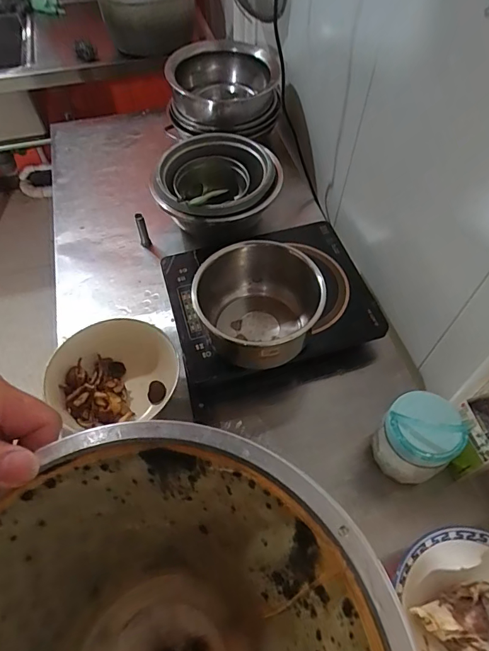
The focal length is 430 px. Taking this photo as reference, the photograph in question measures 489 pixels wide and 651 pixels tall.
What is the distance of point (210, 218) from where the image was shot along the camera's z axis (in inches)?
31.68

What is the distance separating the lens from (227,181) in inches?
37.24

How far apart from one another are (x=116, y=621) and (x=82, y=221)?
0.816 meters

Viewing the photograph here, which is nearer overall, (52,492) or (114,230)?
(52,492)

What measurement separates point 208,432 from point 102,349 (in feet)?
1.766

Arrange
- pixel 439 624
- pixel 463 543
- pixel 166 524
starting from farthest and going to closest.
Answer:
pixel 463 543, pixel 439 624, pixel 166 524

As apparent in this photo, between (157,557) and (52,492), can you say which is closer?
(52,492)

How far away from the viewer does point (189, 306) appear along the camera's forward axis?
745 mm

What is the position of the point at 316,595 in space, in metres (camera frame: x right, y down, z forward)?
(0.033, 0.123, 0.194)

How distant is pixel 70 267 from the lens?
0.853 meters

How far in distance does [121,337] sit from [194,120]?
23.16 inches

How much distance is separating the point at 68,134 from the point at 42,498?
1071 mm

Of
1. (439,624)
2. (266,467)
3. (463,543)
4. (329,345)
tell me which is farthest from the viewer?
(329,345)

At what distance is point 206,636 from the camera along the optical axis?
250mm

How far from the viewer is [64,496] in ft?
0.714

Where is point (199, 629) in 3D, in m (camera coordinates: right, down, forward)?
(-0.027, 0.179, 0.252)

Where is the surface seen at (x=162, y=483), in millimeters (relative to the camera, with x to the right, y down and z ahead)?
(-43, 82, 221)

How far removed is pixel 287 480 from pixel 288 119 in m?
1.098

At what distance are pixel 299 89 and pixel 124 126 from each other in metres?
0.465

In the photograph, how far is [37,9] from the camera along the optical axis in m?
1.300

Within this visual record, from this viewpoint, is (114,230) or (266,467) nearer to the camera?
(266,467)

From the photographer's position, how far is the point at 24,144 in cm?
134.4

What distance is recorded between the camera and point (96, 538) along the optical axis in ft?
0.763
